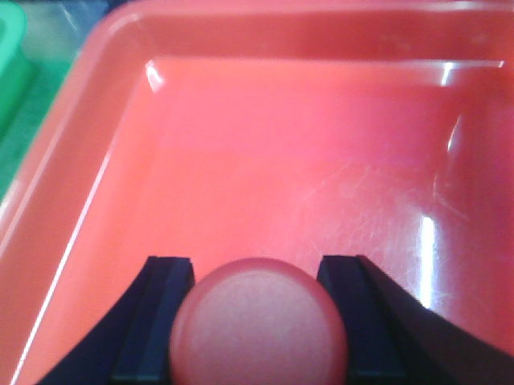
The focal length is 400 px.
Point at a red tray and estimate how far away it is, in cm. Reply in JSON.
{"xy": [220, 132], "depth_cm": 22.5}
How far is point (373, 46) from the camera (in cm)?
21.4
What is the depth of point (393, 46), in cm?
21.0
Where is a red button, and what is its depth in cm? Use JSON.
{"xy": [258, 324], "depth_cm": 7.9}
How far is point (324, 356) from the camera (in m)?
0.077
